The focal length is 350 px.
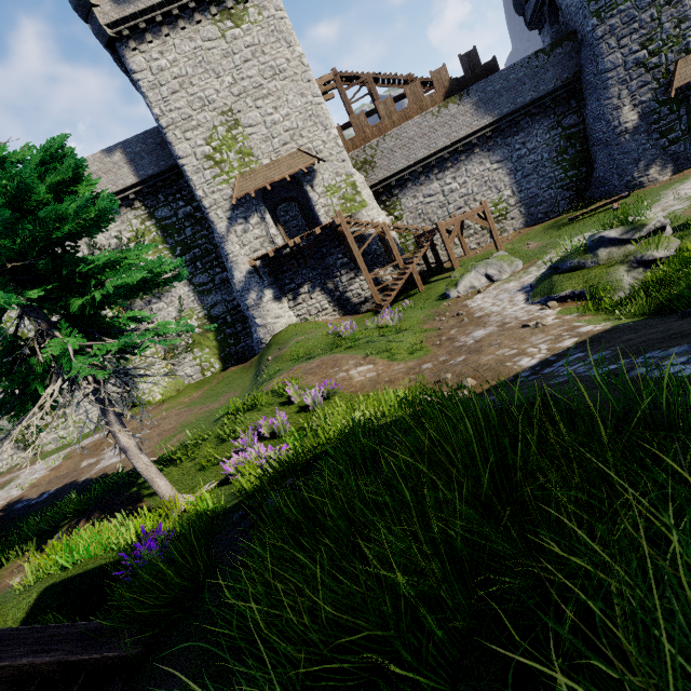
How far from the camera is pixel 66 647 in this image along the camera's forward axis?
328 cm

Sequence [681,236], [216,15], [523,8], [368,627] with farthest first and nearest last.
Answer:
1. [523,8]
2. [216,15]
3. [681,236]
4. [368,627]

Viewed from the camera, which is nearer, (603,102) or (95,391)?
(95,391)

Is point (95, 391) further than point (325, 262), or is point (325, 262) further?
point (325, 262)

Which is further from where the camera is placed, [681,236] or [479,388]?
[681,236]

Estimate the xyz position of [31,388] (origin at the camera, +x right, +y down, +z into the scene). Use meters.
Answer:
(-5.89, 0.80, 6.48)

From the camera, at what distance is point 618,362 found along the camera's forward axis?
4.49 m

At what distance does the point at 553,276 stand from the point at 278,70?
20.5 meters

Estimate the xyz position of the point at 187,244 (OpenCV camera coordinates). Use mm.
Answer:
(-11202, -7149, 24469)

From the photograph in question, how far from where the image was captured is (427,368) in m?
9.75

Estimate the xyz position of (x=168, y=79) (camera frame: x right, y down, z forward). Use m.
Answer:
(-10.31, -15.54, 20.17)

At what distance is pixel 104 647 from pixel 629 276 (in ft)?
41.4

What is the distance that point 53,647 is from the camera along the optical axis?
3.27 meters

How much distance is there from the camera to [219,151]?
21.2 metres

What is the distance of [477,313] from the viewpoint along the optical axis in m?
13.2

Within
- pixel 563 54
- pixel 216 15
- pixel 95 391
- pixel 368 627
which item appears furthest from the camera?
pixel 563 54

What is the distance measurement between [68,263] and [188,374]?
21071mm

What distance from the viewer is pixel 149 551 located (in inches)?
187

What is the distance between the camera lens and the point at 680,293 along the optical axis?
6.83m

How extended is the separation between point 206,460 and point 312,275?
53.5 ft

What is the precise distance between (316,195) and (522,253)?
42.5 feet

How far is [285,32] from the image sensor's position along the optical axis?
2070 centimetres

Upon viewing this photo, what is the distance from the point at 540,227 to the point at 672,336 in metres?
22.5
